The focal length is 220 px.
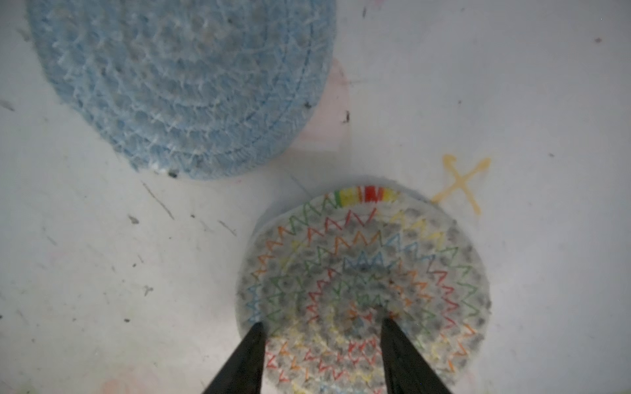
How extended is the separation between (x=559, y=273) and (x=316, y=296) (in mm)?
102

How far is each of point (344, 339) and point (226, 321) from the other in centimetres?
5.6

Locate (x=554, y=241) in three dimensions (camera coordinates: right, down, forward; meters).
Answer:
(0.097, 0.014, 0.090)

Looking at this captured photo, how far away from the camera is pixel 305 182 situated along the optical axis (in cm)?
9.1

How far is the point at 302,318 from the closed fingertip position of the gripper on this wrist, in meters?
0.008

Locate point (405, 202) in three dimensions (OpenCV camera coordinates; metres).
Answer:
(0.034, -0.001, 0.087)

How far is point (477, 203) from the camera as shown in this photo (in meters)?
0.089

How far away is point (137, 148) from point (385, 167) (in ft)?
0.323

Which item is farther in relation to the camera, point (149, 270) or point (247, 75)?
point (149, 270)

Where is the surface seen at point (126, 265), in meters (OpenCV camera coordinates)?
(-0.088, 0.026, 0.102)

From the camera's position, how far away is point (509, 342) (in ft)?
0.326

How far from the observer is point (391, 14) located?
0.253 ft

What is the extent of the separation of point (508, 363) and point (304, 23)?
15.9 cm

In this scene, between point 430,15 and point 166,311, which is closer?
point 430,15

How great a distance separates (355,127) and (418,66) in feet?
0.098

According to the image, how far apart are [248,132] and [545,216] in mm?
121

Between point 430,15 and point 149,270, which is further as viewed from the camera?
point 149,270

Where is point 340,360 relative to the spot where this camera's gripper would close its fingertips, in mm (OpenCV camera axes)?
(9, 14, 2)

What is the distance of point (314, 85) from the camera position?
0.268 feet

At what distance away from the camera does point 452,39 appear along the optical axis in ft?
0.259

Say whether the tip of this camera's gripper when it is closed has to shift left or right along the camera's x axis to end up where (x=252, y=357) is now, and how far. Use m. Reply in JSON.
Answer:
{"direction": "left", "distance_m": 0.024}

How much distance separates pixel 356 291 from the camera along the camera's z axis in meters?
0.091

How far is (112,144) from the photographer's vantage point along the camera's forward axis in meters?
0.087

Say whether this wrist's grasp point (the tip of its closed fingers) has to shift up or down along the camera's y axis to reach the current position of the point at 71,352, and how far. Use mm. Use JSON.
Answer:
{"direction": "down", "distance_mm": 20}

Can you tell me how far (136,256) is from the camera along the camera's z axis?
0.330 feet
